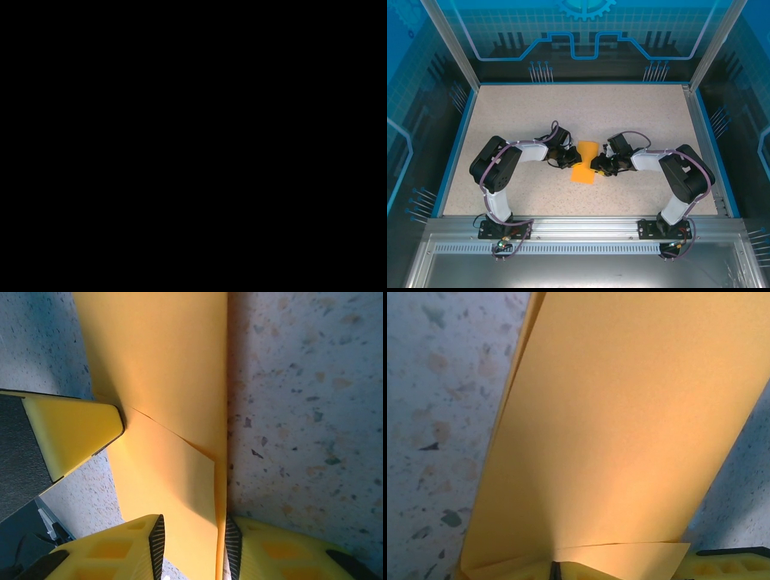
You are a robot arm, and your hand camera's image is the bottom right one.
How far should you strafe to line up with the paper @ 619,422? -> About 0.015 m to the right, I think.
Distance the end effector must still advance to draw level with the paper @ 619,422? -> 0.010 m.
